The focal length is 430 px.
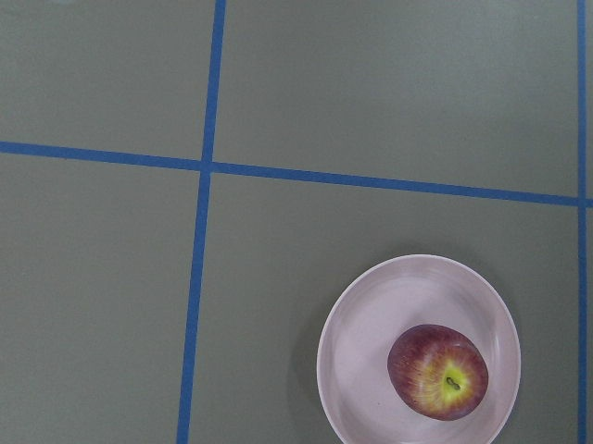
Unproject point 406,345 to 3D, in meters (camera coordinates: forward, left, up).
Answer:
(0.376, -0.096, -0.107)

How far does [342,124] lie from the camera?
431 millimetres

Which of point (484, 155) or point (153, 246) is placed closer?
point (153, 246)

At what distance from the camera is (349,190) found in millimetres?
427

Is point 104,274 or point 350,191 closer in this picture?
point 104,274

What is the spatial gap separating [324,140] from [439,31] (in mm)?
175

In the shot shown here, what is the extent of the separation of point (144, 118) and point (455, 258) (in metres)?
0.334

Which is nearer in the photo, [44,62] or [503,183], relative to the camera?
[44,62]

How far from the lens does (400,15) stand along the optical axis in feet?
1.480

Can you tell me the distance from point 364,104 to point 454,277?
0.637ft

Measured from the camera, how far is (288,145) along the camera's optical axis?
0.421 m

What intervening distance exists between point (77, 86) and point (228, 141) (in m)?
0.146

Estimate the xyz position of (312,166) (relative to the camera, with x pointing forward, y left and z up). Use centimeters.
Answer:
(42.3, -1.6, 5.6)

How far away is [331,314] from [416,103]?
0.767 ft

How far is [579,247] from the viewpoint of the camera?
460 millimetres

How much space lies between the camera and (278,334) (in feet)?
1.330

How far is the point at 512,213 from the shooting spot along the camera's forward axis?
45.1 centimetres

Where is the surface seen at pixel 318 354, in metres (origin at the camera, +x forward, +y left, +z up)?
(0.382, -0.019, -0.117)

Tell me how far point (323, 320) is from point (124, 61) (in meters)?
0.310

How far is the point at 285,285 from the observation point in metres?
0.410

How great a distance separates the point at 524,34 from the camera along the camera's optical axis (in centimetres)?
47.2
